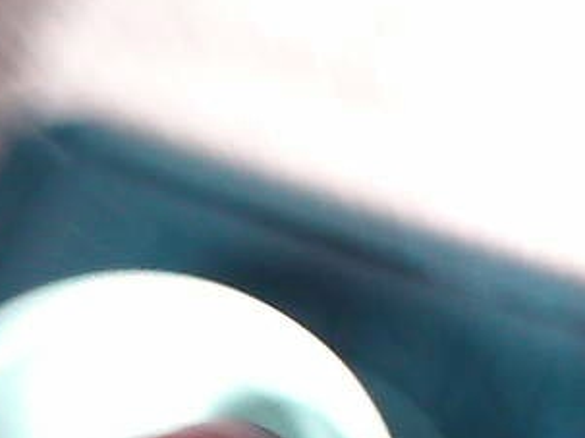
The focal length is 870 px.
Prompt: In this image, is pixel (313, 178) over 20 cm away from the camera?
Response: Yep.

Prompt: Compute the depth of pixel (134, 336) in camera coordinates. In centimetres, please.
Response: About 22.2 cm.

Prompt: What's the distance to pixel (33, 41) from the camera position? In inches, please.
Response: About 11.7 in.

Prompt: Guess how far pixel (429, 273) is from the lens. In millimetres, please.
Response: About 236 mm.

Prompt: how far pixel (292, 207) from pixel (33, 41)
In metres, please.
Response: About 0.109 m.

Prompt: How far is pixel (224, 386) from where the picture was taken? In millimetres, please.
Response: About 226 mm.

